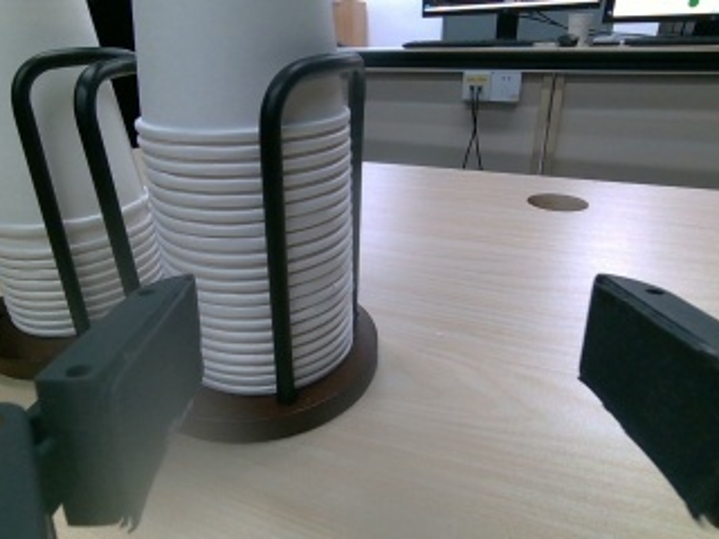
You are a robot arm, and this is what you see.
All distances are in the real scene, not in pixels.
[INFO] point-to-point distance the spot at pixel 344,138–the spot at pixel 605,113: 1555mm
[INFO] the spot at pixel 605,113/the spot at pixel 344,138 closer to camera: the spot at pixel 344,138
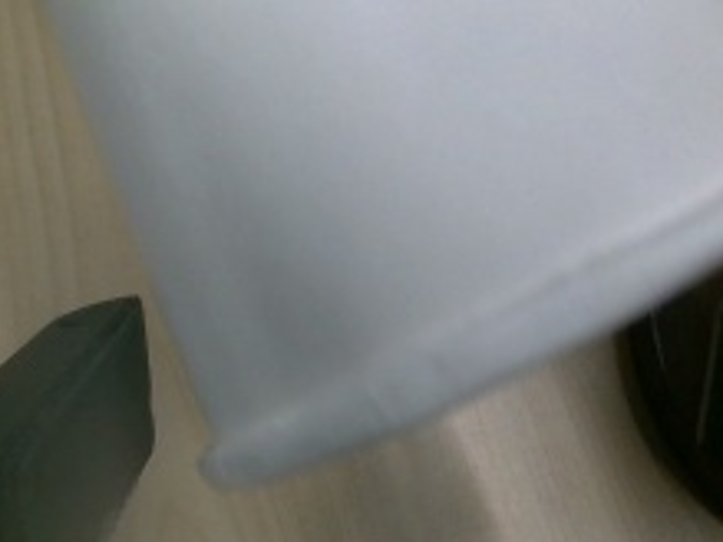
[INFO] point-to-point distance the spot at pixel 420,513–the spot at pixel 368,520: 11mm
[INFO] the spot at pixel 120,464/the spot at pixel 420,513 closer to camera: the spot at pixel 120,464
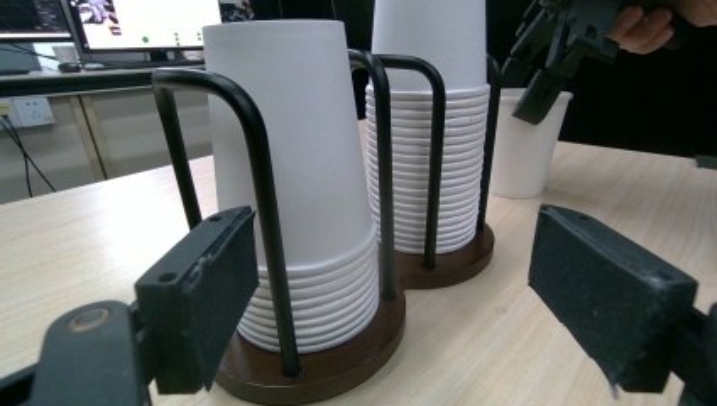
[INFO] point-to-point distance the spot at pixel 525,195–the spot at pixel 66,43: 1952mm
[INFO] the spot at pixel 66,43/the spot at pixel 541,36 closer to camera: the spot at pixel 541,36
